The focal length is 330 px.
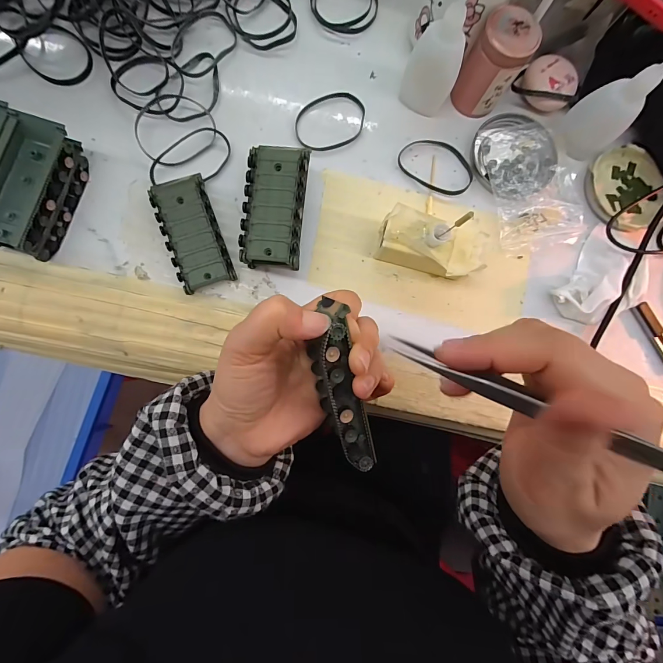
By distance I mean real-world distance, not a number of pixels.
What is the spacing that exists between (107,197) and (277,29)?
21.8 cm

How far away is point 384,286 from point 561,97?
23.9cm

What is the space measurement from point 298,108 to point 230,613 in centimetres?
51.5

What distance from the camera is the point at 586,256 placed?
0.999ft

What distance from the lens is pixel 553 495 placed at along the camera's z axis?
0.131 metres

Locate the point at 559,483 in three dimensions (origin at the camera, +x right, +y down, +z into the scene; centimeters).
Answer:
(8.6, 5.7, 12.6)

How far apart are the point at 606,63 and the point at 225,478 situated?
0.511m

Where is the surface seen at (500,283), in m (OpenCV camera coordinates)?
(0.151, -0.044, 0.295)

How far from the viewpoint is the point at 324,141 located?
29.8 cm

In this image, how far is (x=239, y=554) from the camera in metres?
0.386

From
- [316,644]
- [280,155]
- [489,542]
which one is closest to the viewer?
[489,542]

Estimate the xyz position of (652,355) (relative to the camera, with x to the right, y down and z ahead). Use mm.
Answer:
(293, 21, 301)

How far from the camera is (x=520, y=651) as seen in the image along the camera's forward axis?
9.68 inches

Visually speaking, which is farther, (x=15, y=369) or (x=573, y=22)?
(x=15, y=369)

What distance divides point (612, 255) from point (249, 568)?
496 mm

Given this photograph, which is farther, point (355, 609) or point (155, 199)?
point (355, 609)

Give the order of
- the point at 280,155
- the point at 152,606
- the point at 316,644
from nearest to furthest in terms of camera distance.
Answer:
the point at 280,155
the point at 152,606
the point at 316,644

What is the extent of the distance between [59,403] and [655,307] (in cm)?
78.7

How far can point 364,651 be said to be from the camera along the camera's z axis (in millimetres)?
359

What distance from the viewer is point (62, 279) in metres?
0.269

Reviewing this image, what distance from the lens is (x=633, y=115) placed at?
0.265 metres

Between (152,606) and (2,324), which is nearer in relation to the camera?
(2,324)

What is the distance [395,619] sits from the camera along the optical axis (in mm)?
370
